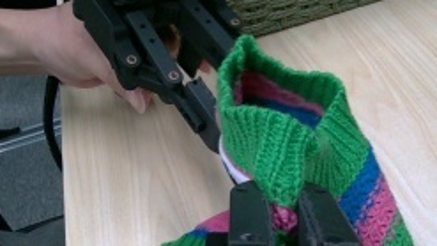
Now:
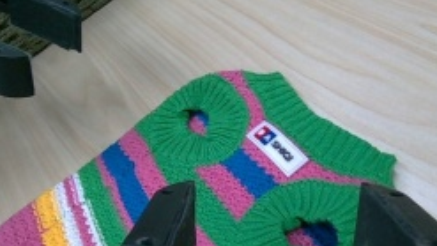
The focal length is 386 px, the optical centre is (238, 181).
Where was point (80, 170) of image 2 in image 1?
hidden
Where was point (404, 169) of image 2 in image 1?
out of view
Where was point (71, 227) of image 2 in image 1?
hidden
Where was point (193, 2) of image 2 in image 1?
out of view
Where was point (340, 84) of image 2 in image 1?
out of view
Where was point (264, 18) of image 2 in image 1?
out of view
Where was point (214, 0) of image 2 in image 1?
out of view
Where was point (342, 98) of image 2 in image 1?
out of view
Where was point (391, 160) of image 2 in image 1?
out of view
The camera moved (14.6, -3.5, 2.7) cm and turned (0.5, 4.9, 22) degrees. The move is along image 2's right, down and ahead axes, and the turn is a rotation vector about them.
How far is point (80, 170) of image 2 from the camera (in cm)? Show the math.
Same point in image 1: hidden, so can't triangulate
Depth ≈ 24.3 cm
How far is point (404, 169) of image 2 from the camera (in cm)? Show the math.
Same point in image 1: out of view, so can't triangulate
Depth ≈ 18.7 cm
